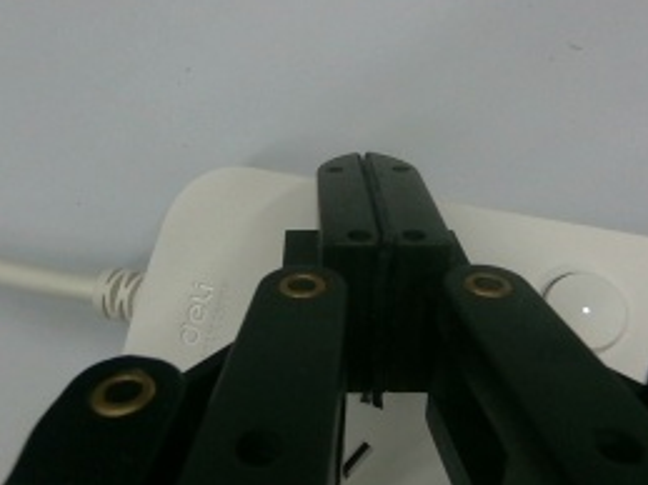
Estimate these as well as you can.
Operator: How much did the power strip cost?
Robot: I can't tell its price from the photo.
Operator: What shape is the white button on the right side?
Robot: Round, like a circle
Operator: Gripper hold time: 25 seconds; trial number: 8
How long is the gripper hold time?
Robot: 25 seconds
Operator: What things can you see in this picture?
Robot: A black gripper, a white power strip with a cable and a button, and a plain pale surface.
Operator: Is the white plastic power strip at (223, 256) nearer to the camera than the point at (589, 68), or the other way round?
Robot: the white plastic power strip at (223, 256)
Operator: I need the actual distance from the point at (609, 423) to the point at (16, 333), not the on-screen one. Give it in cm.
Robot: around 15.3 centimetres
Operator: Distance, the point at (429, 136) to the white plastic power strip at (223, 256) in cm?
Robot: around 6.7 centimetres
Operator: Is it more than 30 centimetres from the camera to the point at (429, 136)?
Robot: no
